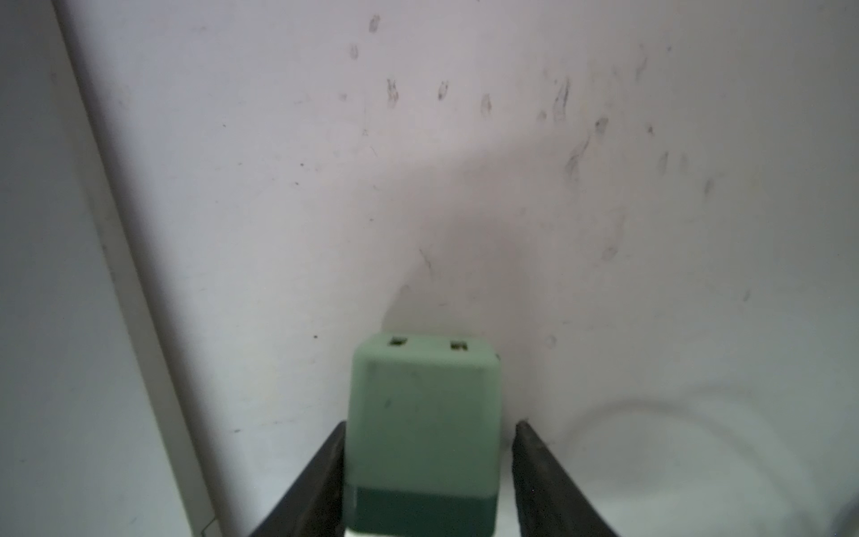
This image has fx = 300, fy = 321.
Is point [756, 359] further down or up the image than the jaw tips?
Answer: Up
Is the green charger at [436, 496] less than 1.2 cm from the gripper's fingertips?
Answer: No
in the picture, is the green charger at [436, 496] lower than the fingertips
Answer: Yes
